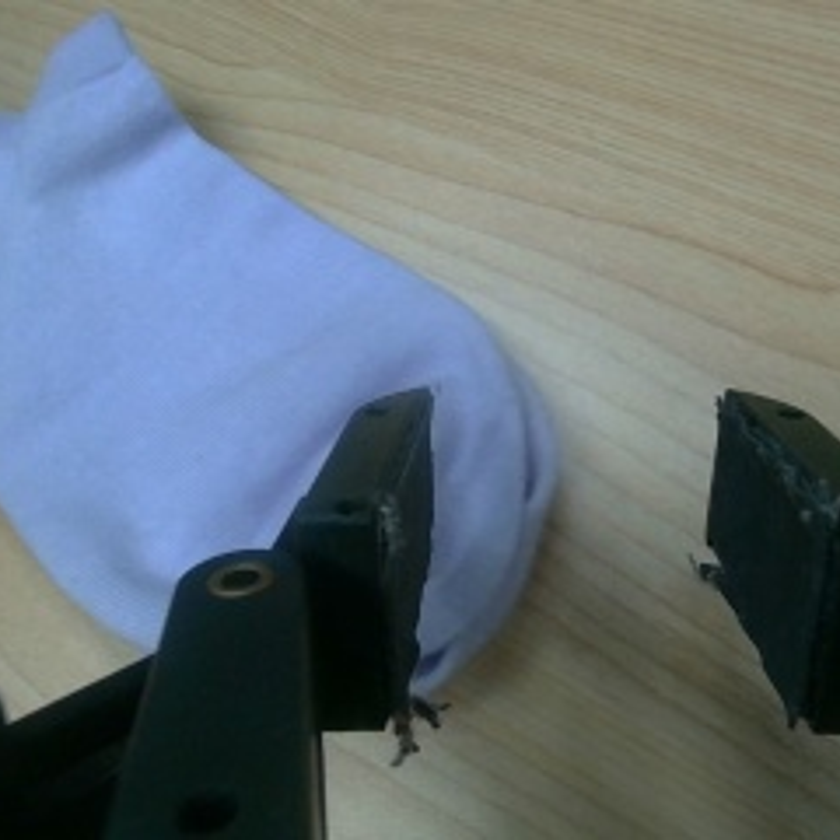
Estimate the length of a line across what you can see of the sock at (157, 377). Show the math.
Real size ≈ 8.4 cm
Edges: (26, 539), (296, 208)
Size in pixels = √((296 − 26)² + (539 − 208)²) = 427 px
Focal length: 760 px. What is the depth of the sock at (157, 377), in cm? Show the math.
Depth = focal length × real size / size in pixels = 760 × 8.4 / 427 = 15.0 cm
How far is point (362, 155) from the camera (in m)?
0.182
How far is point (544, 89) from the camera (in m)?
0.183
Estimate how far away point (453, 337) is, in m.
0.135
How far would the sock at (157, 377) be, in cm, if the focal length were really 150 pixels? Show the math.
Depth = focal length × real size / size in pixels = 150 × 8.4 / 427 = 3.0 cm
